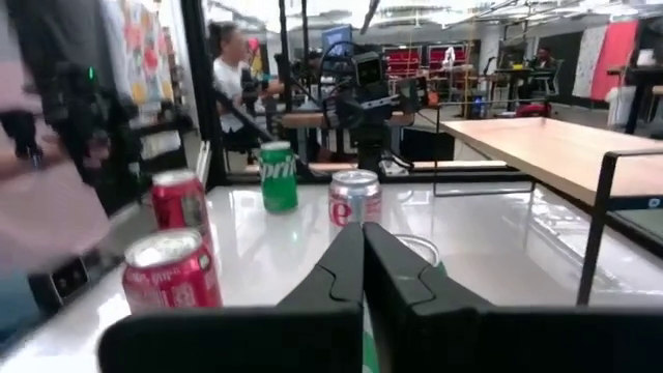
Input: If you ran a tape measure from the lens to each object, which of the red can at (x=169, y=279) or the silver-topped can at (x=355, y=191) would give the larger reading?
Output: the silver-topped can
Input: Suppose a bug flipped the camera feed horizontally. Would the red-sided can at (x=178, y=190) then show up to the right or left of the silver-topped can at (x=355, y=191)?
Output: right
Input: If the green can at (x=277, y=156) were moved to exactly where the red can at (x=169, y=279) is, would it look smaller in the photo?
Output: no
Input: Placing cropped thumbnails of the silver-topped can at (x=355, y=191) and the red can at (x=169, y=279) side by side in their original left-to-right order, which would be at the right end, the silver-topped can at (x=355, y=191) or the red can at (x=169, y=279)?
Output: the silver-topped can
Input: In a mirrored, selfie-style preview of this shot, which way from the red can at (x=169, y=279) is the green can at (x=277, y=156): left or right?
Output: left
